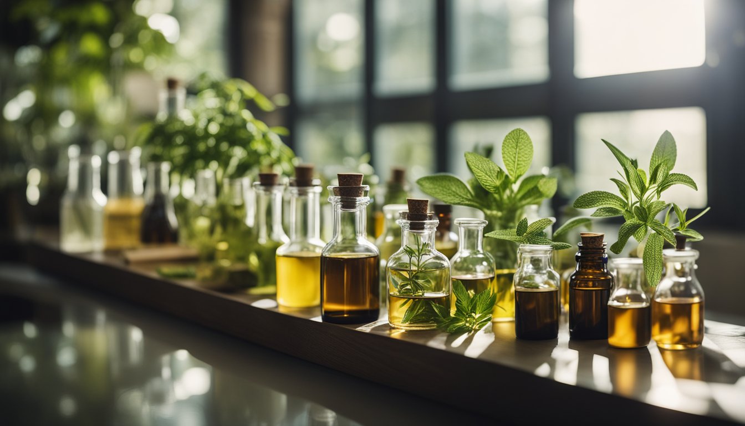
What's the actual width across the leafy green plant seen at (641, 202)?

Side to side, the width of the leafy green plant seen at (641, 202) is about 9.4 centimeters.

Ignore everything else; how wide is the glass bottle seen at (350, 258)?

Edge to edge, the glass bottle seen at (350, 258) spans 4.6 centimeters.

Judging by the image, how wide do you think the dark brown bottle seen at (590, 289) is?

Side to side, the width of the dark brown bottle seen at (590, 289) is about 3.2 centimeters.

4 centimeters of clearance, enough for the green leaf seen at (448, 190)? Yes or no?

yes

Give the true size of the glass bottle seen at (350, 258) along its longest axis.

The real-world length of the glass bottle seen at (350, 258) comes to approximately 12.1 centimeters.

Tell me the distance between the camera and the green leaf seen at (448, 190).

Relative to the camera, the green leaf seen at (448, 190) sits at a depth of 88.1 centimeters.

